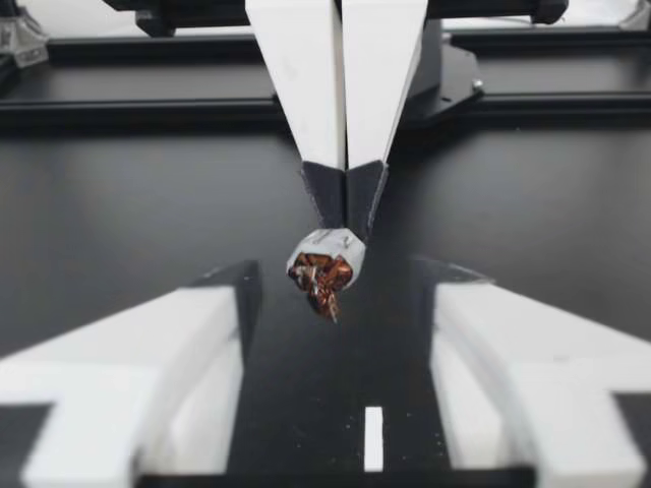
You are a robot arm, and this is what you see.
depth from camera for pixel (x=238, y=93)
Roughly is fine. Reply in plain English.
Pixel (x=238, y=93) sits about 669mm away.
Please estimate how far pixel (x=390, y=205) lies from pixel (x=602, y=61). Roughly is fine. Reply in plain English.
My estimate is 341mm.
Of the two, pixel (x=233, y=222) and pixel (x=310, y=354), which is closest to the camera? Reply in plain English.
Pixel (x=310, y=354) is closer.
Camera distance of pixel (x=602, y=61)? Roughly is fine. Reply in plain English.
It's roughly 685mm from the lens.
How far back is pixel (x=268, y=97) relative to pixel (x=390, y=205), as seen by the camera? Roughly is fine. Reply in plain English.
121mm more distance.
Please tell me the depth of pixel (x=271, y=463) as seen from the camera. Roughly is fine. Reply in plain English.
Maybe 329mm.
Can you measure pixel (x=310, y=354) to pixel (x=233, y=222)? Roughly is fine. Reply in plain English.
It's about 150mm.
